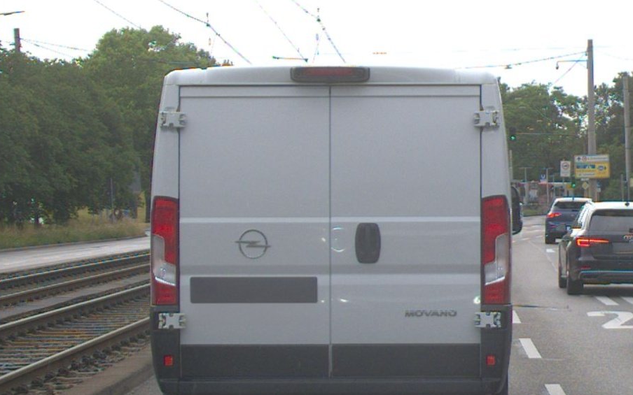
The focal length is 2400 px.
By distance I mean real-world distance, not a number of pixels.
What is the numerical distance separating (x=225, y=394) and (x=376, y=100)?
5.66ft

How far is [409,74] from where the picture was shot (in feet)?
41.5

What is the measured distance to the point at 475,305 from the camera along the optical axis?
495 inches

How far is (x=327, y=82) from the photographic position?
41.4 ft

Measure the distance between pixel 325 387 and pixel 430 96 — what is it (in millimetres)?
1620

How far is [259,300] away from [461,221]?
1135 millimetres

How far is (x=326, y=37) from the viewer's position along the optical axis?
12.7 meters

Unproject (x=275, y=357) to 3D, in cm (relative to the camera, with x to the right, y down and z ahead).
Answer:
(-21, 84, 1262)

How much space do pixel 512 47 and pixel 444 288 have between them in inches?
51.6

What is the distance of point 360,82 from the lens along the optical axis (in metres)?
12.6

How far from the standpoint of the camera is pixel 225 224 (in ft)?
41.4

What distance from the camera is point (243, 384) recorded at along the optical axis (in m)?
12.6

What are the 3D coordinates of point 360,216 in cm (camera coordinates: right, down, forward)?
(23, 10, 1261)

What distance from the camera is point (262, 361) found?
12.7 meters

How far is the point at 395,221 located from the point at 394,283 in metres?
0.33

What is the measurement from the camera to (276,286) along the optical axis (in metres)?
12.6

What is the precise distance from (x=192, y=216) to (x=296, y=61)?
975 mm

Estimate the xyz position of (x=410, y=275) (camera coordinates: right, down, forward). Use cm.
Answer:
(49, 41, 1260)
